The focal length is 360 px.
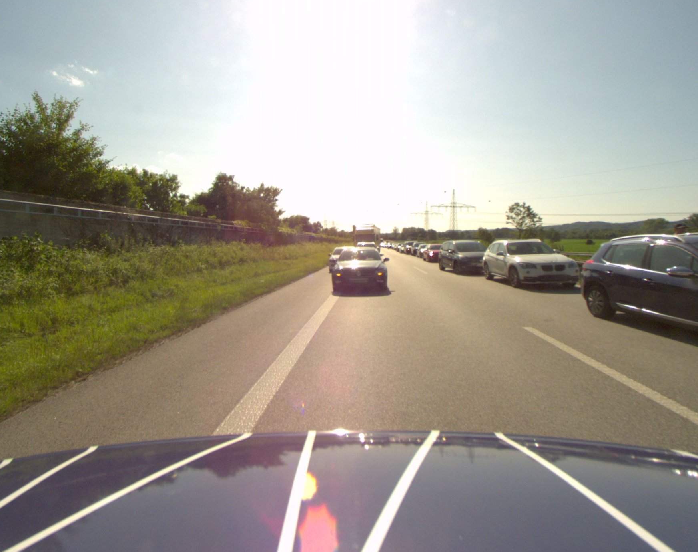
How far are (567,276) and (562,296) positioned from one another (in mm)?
688

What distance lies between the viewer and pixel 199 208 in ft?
68.6

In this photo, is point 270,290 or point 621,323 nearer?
point 621,323

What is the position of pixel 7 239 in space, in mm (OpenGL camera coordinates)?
(-8335, 872, -7995)

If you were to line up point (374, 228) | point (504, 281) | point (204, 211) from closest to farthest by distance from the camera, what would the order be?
point (504, 281) < point (204, 211) < point (374, 228)

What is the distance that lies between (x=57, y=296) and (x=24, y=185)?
4.60m

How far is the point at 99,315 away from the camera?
8.08 m

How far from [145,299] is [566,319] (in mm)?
10278

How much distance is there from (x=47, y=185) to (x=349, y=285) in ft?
32.3

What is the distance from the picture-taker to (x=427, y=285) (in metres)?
14.4

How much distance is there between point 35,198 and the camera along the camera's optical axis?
32.4 feet

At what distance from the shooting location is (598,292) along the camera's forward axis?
7.57m

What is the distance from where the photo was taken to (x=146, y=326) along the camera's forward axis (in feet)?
23.7

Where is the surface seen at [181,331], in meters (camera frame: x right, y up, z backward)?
(-3.36, -1.09, -7.02)

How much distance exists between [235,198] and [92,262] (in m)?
18.4

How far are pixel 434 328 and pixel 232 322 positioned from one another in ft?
14.4

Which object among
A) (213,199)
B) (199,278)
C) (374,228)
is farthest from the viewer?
(374,228)

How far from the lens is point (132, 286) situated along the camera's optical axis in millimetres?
10375

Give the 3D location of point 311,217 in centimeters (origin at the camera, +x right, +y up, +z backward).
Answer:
(-656, 972, -5930)

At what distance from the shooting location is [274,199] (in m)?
34.1

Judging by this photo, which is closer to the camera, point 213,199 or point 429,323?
point 429,323

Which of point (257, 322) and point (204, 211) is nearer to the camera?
point (257, 322)

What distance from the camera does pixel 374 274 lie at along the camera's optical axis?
11592mm
